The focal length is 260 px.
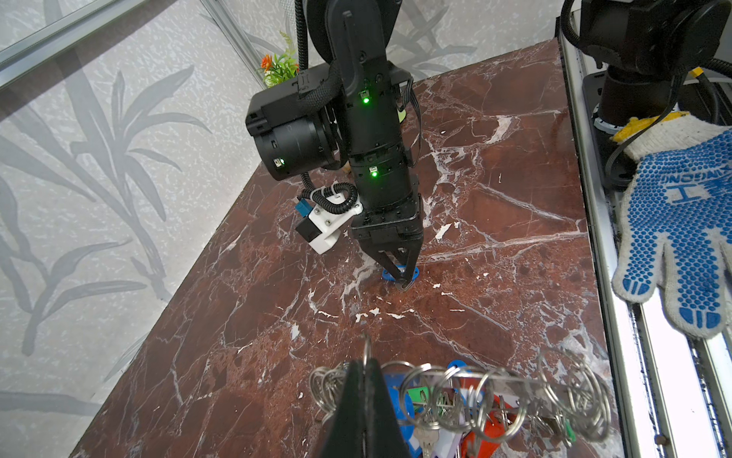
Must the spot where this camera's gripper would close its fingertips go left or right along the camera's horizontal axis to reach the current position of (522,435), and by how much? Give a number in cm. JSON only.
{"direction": "right", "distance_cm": 12.8}

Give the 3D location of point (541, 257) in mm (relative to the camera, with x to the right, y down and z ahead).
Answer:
(189, 29, 275)

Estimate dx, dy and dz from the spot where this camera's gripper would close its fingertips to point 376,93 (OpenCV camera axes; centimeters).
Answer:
(1.0, -14.6, 10.2)

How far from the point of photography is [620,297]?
8.91 inches

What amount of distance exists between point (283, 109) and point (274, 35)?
0.65 metres

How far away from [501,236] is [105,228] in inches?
27.34

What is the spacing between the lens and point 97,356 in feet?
1.59

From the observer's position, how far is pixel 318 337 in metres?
0.34

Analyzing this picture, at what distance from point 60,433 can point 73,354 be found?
4.81 inches

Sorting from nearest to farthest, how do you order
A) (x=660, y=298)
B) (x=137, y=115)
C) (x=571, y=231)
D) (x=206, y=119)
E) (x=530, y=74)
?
(x=660, y=298) → (x=571, y=231) → (x=530, y=74) → (x=137, y=115) → (x=206, y=119)

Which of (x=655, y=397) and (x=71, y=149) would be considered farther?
(x=71, y=149)

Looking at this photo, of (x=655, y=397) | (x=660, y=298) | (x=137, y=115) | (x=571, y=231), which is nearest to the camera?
(x=655, y=397)

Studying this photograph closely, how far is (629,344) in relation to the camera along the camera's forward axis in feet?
0.69

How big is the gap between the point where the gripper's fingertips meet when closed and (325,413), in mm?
236

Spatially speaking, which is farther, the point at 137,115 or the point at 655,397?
the point at 137,115

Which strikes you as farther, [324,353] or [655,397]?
[324,353]

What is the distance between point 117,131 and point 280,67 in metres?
0.35

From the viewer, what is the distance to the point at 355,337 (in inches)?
12.51

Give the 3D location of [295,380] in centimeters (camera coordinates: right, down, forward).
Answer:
(-8.7, 17.8, 32.1)

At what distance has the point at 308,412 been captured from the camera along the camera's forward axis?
0.961ft

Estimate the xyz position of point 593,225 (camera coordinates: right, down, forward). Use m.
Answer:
(0.252, -0.003, 0.282)

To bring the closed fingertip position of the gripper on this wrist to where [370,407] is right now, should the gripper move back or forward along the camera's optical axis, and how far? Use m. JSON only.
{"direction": "back", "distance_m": 0.024}

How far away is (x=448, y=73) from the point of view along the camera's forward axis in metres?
0.56

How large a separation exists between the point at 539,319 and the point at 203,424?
1.415 feet

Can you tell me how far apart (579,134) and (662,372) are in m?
0.27

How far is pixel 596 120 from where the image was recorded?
0.32 meters

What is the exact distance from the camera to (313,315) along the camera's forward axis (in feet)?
1.20
